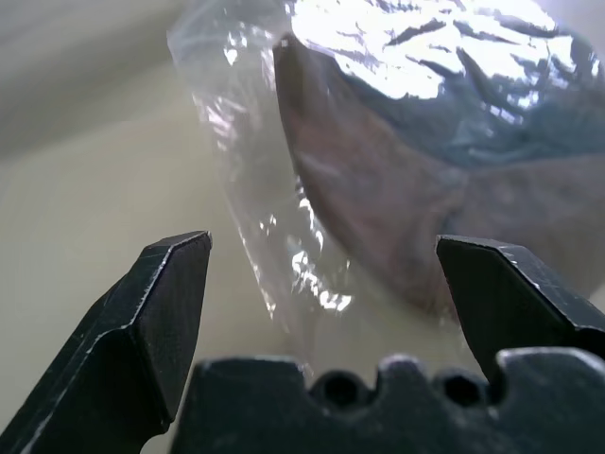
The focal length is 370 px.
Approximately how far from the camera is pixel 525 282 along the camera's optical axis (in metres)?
0.066

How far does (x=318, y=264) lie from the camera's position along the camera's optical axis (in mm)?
174

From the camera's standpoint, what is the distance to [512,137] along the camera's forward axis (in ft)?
0.643

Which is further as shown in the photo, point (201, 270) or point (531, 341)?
point (201, 270)

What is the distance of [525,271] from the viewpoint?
0.222 ft

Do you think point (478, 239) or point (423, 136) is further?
point (423, 136)

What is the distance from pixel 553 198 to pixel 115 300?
0.193 meters

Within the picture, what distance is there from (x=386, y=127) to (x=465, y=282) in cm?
12.8

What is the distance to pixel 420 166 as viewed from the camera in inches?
7.35

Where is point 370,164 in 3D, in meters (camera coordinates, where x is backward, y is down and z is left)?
(-0.185, -0.031, -0.036)

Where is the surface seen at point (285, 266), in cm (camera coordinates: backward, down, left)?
(-17.3, 1.8, 0.6)

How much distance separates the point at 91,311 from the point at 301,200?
0.140 metres

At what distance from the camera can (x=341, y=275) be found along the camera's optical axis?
17.1 cm

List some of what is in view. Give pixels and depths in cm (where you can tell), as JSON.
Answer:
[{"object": "cap", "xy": [406, 207]}, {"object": "glossy bag", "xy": [250, 180], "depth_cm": 20.2}]

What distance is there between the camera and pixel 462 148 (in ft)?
0.633

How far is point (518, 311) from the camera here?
6.8cm

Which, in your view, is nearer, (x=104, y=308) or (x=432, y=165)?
(x=104, y=308)

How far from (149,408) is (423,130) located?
182 millimetres
